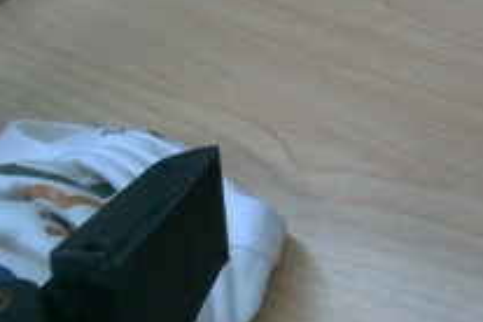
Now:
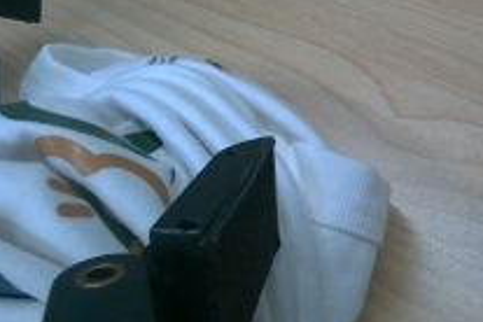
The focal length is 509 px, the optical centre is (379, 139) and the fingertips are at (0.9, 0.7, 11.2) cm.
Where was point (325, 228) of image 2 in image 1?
[233, 248]
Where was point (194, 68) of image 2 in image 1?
[139, 137]
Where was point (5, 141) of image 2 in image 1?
[1, 189]
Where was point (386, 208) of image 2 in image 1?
[281, 234]
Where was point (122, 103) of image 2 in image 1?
[84, 163]
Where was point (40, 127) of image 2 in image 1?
[29, 179]
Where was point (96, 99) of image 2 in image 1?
[65, 160]
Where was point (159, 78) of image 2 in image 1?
[112, 144]
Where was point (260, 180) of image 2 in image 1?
[195, 194]
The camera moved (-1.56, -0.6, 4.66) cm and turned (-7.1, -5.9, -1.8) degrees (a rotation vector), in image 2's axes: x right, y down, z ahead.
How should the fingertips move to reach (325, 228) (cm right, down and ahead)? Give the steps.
In image 1: (233, 248)
Lens distortion: small
Without the rotation = (233, 248) rotated by (7.1, 5.9, 1.8) degrees = (288, 178)
Disparity in y = 178 - 228 = -50 px
Pixels from centre = 178 - 139 = 39 px
Depth = (focal length * move down - pixels from centre * move ahead) / disparity = (509 * (-0.6) - 39 * 4.66) / (-50) = (-305.4 - 181.74) / (-50) = -487.14 / (-50) = 9.7 cm
Right of the camera = (x - centre x) * depth / focal length = (325 - 379) * 9.7 / 509 = -1.0 cm
Down from the camera = (y - centre y) * depth / focal length = (228 - 139) * 9.7 / 509 = 1.7 cm
Offset = (right, down, depth) - fingertips = (-1.0, 1.7, 9.7) - (0.9, 0.7, 11.2) = (-1.9, 1.0, -1.5) cm
Between the fingers? yes
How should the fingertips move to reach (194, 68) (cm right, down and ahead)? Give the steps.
In image 1: (139, 137)
Lens distortion: small
Without the rotation = (139, 137) rotated by (7.1, 5.9, 1.8) degrees = (200, 68)
Disparity in x = 200 - 194 = 6 px, too small to triangulate
Estimated depth ≈ 12.5 cm
Right of the camera = (x - centre x) * depth / focal length = (194 - 379) * 12.5 / 509 = -4.5 cm
Down from the camera = (y - centre y) * depth / focal length = (68 - 139) * 12.5 / 509 = -1.7 cm
Offset = (right, down, depth) - fingertips = (-4.5, -1.7, 12.5) - (0.9, 0.7, 11.2) = (-5.4, -2.4, 1.3) cm
Between the fingers? no
